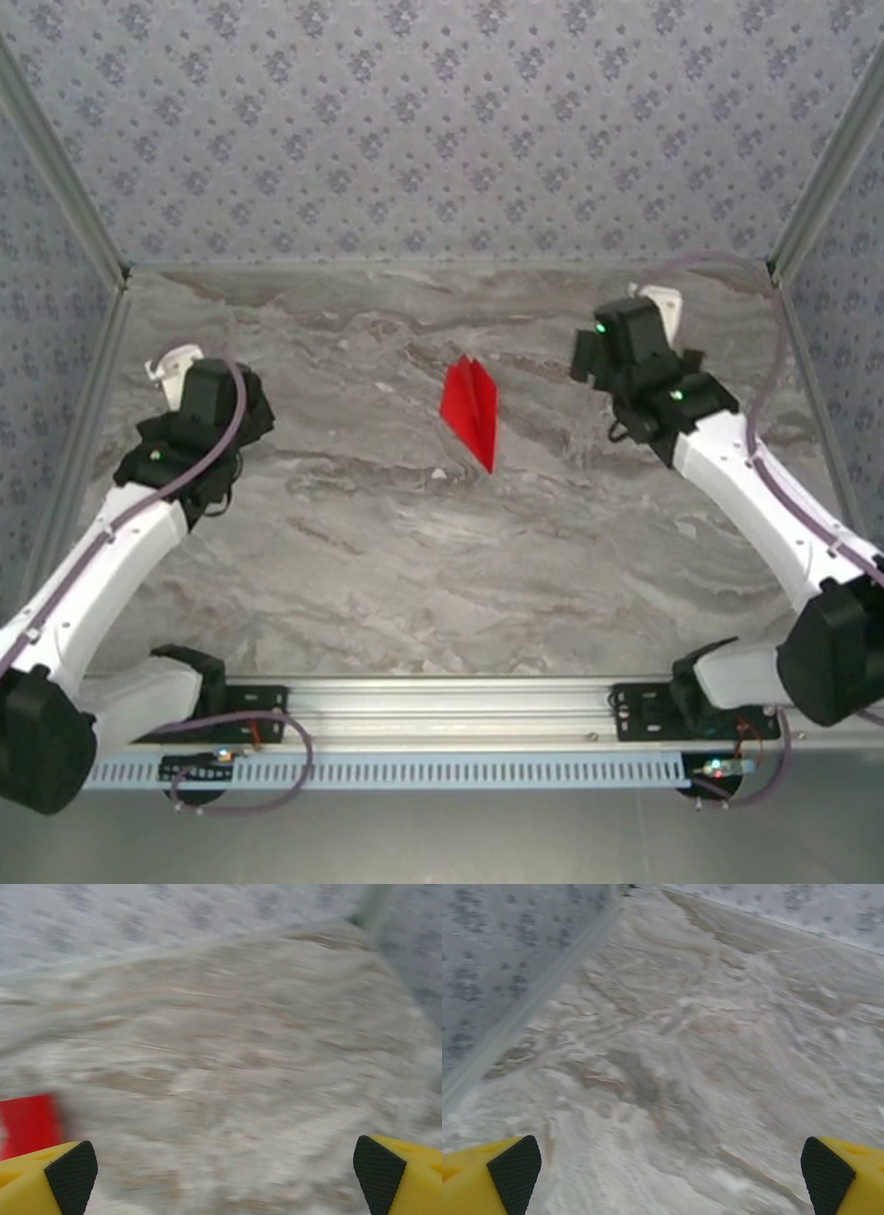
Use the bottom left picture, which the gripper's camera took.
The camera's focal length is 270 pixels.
Report the distance the plane located at x=27, y=1122 lies ahead of the fingertips along the gripper's heading. Give it in inches. Digits only. 6.4
Which side of the fingers is the plane located at x=27, y=1122 on, and how far over? Give it in inches. Digits only. Positive means right. -8.4
